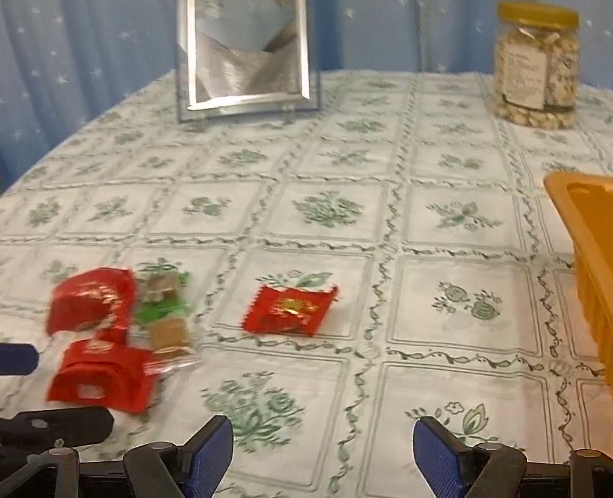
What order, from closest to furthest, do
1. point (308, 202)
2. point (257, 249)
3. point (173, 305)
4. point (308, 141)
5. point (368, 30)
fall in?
point (173, 305) → point (257, 249) → point (308, 202) → point (308, 141) → point (368, 30)

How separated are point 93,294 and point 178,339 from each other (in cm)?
6.8

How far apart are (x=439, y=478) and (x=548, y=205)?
278 millimetres

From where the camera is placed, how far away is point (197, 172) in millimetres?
420

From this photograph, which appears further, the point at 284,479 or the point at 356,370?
the point at 356,370

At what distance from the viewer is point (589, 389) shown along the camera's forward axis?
0.18m

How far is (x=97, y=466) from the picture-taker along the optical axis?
0.08 meters

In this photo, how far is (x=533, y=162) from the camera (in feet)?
1.21

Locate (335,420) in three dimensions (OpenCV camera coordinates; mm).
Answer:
(13, 77, 193)

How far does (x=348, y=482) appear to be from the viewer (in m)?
0.17

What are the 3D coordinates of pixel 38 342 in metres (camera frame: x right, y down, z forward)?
(-0.181, 0.056, 0.262)

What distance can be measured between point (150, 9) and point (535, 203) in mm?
762

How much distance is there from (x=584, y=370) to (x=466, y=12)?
0.65 meters

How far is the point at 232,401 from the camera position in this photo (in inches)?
8.22

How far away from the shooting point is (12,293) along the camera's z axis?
0.31 meters

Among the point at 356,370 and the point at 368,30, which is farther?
the point at 368,30

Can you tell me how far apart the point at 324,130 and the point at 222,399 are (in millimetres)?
330

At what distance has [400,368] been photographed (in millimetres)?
212

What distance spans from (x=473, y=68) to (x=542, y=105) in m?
0.31

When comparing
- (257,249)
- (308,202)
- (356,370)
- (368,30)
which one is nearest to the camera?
(356,370)

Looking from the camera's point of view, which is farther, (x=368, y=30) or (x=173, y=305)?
(x=368, y=30)

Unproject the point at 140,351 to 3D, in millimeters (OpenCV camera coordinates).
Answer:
(-88, 52, 223)

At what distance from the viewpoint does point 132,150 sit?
0.51 m
